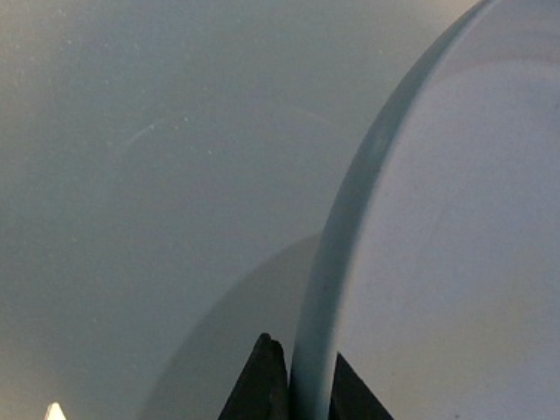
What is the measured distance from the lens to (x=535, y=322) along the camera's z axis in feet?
0.517

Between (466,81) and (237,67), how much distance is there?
7.4 centimetres

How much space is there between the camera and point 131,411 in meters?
0.155

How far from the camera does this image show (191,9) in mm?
175

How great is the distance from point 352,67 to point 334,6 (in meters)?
0.022

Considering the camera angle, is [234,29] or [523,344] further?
[234,29]

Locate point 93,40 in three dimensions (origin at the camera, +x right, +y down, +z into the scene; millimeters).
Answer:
(-50, -46, 158)

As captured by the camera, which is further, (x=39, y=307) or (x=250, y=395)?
(x=39, y=307)

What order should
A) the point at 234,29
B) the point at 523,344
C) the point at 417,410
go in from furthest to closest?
the point at 234,29 > the point at 523,344 > the point at 417,410

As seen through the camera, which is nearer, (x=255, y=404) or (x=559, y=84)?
(x=255, y=404)

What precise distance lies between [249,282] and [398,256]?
0.063 meters

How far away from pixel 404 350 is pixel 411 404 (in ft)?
0.040

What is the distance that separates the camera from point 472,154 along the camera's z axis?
0.463 ft

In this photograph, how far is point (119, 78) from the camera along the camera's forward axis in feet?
0.530

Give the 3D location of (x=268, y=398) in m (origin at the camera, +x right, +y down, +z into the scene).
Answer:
(-0.002, 0.026, 0.080)

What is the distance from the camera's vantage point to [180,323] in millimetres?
165

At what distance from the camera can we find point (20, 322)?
0.468 ft

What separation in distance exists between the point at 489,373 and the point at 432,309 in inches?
1.06

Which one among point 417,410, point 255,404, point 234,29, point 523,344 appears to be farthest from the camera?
point 234,29

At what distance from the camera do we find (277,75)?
0.630ft

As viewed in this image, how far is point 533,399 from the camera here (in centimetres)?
15.7

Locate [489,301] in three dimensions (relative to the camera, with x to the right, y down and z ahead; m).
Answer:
(0.050, 0.022, 0.145)

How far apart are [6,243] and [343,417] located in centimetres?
10.2
